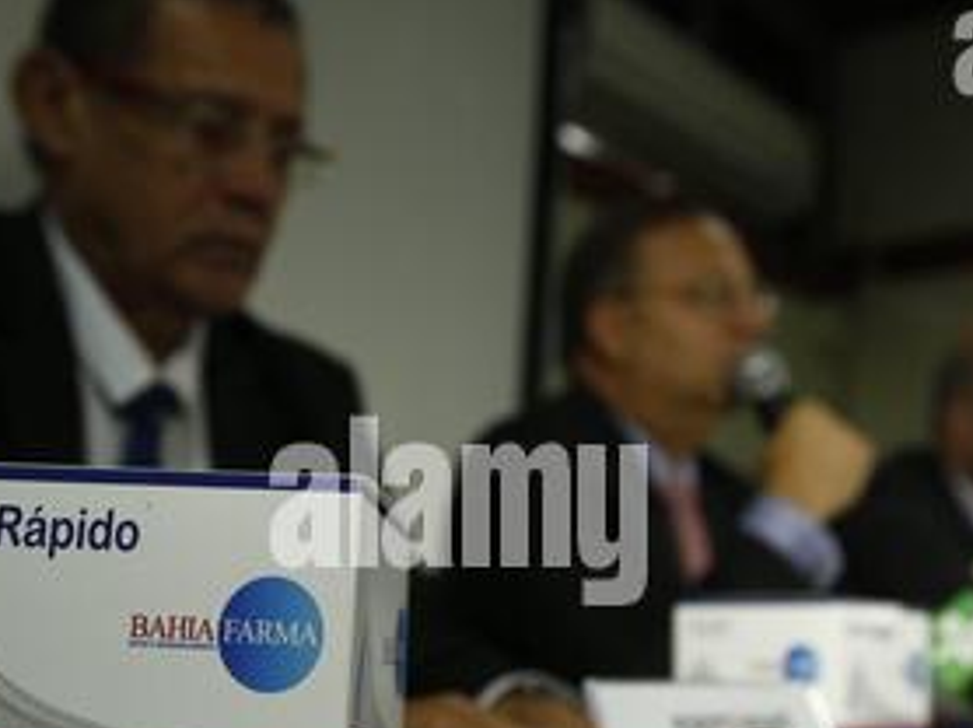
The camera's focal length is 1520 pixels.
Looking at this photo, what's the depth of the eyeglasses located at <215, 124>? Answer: Somewhere near 92.8 cm.
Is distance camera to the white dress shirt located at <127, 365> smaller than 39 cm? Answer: No.
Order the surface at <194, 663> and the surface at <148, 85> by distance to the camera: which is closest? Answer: The surface at <194, 663>, I think.
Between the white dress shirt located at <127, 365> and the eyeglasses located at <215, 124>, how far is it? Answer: Roughly 15.7 cm.
